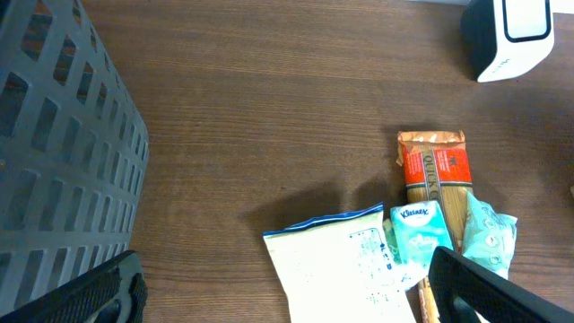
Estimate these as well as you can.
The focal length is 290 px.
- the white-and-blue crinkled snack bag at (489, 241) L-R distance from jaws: 21.7 centimeters to the right
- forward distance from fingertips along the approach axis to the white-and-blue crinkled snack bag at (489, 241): 17.0 centimeters
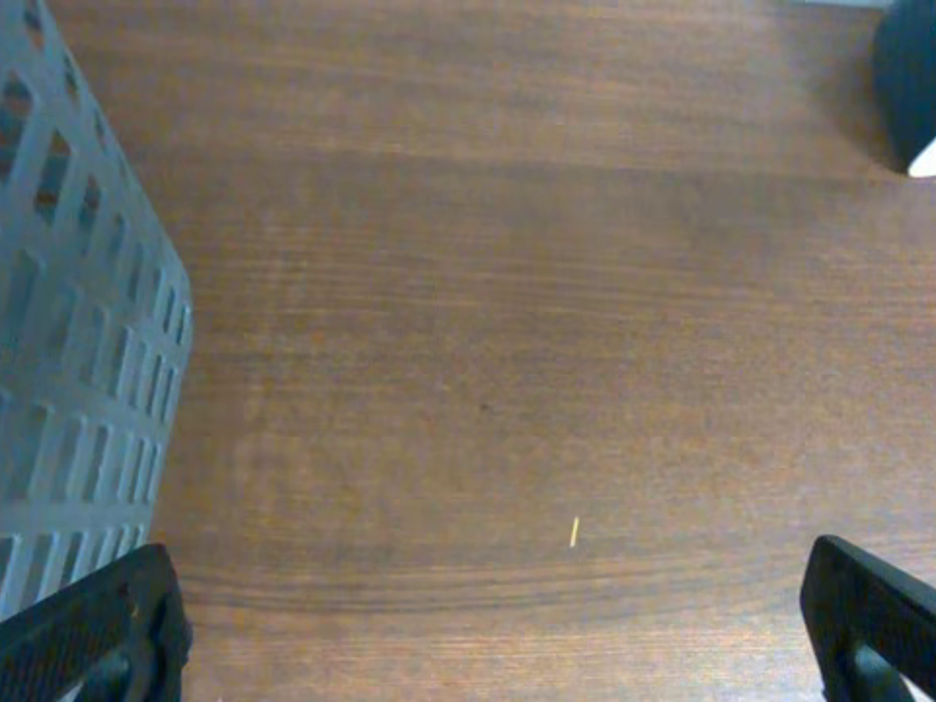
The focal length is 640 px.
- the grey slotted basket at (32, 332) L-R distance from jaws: 13.9 centimeters to the left
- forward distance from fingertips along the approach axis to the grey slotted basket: 10.1 centimeters
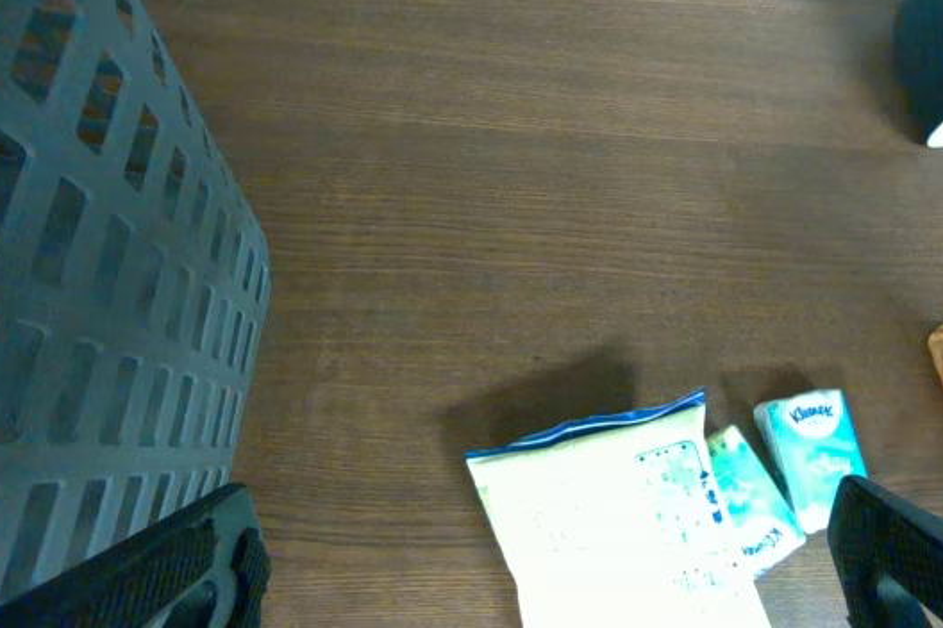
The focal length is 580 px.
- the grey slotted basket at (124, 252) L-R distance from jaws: 13.8 centimeters to the left
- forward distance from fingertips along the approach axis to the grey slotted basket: 10.5 centimeters
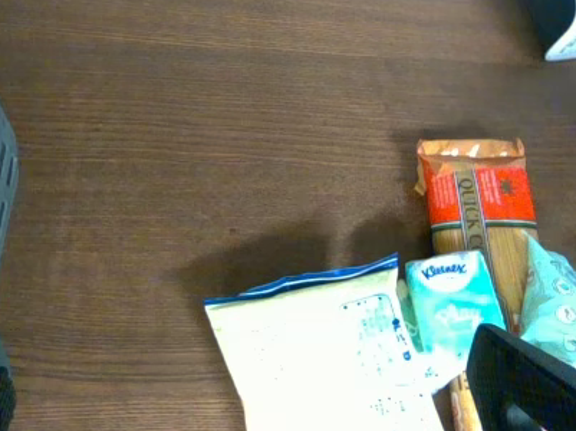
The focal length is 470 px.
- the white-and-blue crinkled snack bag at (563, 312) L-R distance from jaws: 21.7 centimeters to the right
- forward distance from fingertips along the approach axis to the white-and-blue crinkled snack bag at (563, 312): 17.2 centimeters
